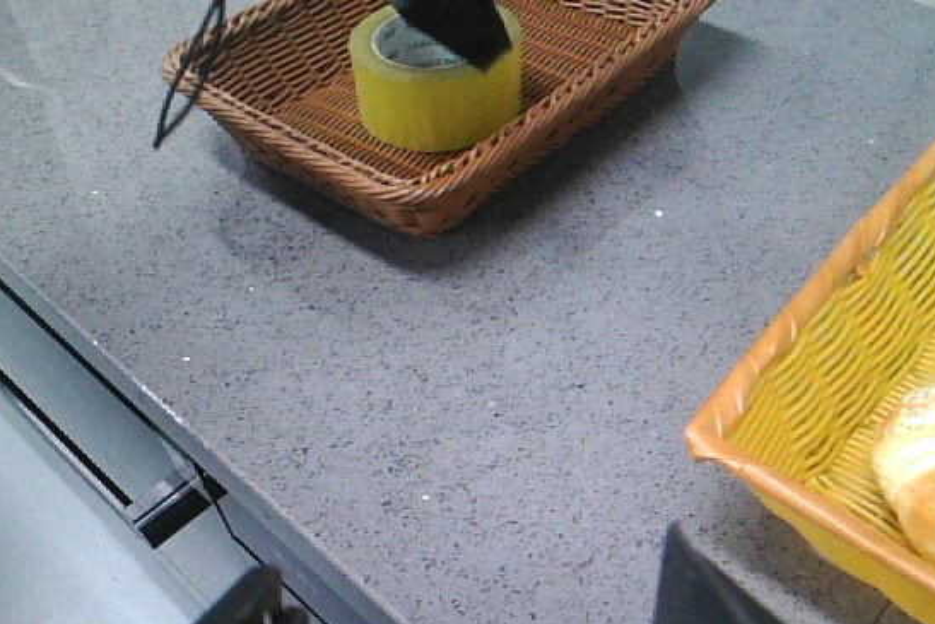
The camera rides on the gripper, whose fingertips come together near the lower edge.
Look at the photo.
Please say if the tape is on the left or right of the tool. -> left
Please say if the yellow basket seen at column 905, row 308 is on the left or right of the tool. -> right
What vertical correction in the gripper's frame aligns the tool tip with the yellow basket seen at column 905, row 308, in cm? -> down: 3.5 cm
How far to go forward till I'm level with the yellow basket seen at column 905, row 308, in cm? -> 29.9 cm
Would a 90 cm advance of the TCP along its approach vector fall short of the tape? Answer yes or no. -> no
